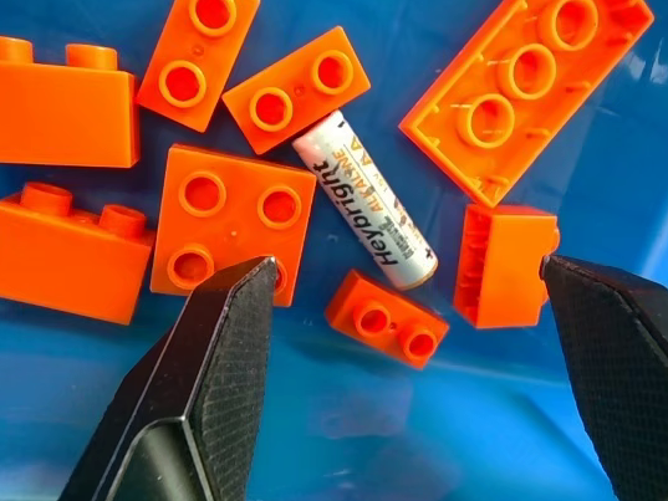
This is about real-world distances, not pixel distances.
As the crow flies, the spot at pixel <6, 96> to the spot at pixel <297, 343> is 3 inches.
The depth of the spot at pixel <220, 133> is 5 inches.
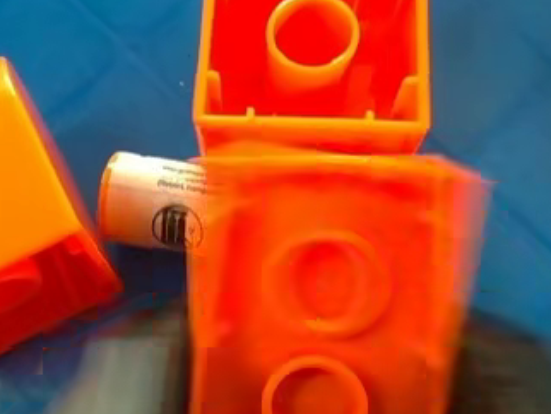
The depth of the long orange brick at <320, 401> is 3 inches.
